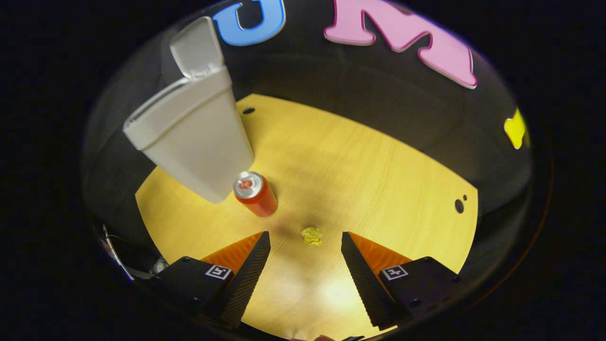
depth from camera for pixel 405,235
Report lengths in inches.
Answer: 10.9 inches
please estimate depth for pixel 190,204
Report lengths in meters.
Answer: 0.324 meters
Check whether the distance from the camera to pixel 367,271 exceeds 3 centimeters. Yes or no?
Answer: yes
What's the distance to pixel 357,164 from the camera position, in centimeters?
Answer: 39.3 centimeters
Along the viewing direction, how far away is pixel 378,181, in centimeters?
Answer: 36.3 centimeters
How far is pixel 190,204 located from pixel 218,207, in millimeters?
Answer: 106 millimeters
